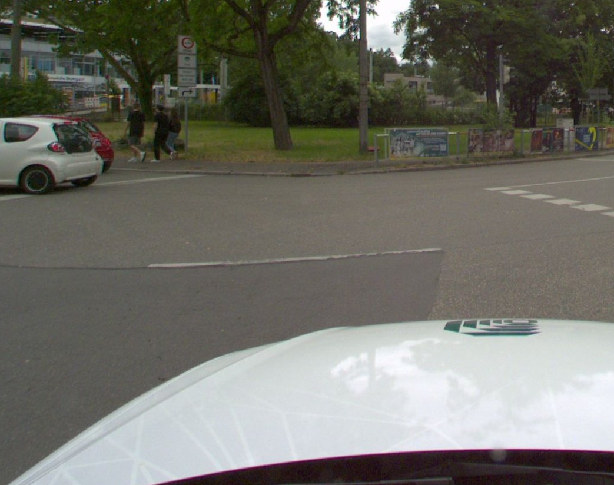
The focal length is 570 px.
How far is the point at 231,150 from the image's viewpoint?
69.6 feet

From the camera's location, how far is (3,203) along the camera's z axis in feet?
38.1

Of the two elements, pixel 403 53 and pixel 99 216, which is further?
pixel 403 53

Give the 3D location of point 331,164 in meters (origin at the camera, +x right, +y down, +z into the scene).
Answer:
(0.76, -2.26, 17.87)

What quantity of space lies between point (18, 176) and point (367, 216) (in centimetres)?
746

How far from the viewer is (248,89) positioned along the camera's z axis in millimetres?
40674

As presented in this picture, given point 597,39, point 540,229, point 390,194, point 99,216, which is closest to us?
point 540,229

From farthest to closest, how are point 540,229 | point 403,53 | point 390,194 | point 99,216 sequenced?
point 403,53 → point 390,194 → point 99,216 → point 540,229

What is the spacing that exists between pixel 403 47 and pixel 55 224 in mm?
17942

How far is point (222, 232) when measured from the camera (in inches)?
320

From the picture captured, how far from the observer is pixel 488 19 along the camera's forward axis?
20680 mm

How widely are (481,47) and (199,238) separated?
18.8 meters

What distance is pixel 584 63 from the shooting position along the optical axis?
3165cm

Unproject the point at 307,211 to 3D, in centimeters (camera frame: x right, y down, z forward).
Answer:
(5, -47, 941)

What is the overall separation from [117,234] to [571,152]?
1643 cm

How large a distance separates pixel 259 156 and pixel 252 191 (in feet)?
25.1

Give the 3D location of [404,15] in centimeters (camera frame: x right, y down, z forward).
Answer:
(369, -890, 2207)

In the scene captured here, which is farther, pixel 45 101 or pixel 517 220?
pixel 45 101

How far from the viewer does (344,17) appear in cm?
2316

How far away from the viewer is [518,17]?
66.4 ft

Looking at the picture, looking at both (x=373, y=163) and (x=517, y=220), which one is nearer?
(x=517, y=220)

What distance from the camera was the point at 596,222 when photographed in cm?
721

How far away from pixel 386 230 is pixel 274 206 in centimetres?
287
